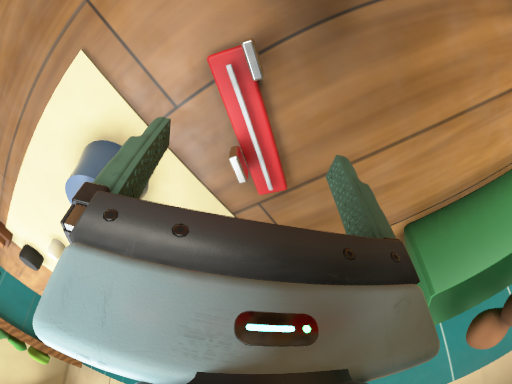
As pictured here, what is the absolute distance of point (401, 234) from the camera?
29.3cm

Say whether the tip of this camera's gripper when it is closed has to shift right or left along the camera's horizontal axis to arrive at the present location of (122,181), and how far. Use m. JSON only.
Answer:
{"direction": "left", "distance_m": 0.053}

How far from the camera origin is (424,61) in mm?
139

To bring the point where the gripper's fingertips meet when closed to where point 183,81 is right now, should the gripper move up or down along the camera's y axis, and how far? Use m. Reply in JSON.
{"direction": "up", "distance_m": 0.058}

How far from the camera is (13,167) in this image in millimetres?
214

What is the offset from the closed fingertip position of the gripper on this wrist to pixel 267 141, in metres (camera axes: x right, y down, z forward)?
(0.011, -0.013, 0.041)

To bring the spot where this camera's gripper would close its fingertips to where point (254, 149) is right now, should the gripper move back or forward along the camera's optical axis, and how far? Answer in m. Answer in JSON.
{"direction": "forward", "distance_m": 0.047}

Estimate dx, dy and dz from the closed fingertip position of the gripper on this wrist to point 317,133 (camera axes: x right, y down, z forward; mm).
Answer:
(55, -22, 44)

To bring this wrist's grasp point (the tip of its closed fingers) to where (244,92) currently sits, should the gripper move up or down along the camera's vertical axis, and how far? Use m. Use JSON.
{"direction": "up", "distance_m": 0.045}

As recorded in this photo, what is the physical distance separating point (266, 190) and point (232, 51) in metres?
0.132

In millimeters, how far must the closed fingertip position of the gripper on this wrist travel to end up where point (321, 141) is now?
79

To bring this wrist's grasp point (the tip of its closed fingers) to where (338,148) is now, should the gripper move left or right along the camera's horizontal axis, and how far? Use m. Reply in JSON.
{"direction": "right", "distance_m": 0.077}

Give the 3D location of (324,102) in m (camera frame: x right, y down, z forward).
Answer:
(0.055, -0.072, 0.174)

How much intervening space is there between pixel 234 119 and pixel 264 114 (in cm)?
2.4

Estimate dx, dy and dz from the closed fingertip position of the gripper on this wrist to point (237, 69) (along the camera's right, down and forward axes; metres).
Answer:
(-0.012, -0.058, 0.001)

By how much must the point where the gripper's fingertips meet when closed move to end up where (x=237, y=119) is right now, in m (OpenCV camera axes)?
(-0.013, -0.028, 0.028)

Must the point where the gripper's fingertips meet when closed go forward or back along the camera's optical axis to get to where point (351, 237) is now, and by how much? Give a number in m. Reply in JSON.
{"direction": "back", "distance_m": 0.077}

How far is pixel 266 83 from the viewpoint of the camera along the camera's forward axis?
6.51 inches

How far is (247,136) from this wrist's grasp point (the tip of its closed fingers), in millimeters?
42

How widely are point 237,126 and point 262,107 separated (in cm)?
2.6
